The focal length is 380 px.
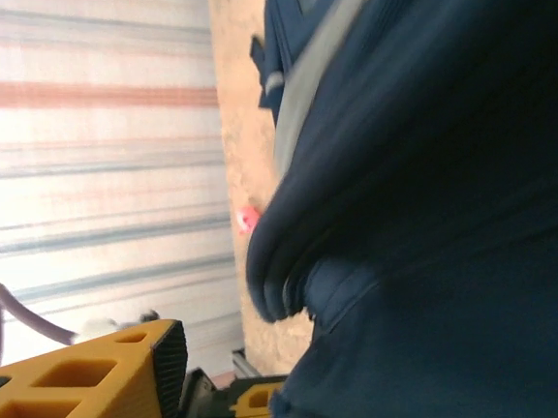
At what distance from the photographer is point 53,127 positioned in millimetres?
539

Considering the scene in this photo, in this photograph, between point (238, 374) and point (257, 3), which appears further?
point (238, 374)

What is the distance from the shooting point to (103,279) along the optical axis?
580mm

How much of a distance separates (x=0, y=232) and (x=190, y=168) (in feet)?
0.905

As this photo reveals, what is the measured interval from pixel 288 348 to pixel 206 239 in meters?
0.237

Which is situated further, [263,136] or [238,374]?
[238,374]

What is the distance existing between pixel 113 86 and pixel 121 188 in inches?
6.06

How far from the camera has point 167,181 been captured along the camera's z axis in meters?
0.611

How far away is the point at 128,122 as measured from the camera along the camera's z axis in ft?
1.905

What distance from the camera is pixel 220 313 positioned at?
66.5 centimetres

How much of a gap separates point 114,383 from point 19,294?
0.584 m

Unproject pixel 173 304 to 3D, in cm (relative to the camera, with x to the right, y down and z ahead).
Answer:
(-17.3, 15.7, 62.9)

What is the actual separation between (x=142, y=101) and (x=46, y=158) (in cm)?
16.1

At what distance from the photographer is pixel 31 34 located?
51.9 centimetres

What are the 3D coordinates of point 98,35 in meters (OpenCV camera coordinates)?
(-0.267, -0.257, 0.554)

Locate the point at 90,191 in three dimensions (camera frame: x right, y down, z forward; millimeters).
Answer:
(-280, -27, 564)

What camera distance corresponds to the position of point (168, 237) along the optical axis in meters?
0.617

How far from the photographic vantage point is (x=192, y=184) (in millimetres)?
629

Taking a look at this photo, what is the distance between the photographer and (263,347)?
57.9 centimetres

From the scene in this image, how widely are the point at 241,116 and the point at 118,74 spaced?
206 millimetres
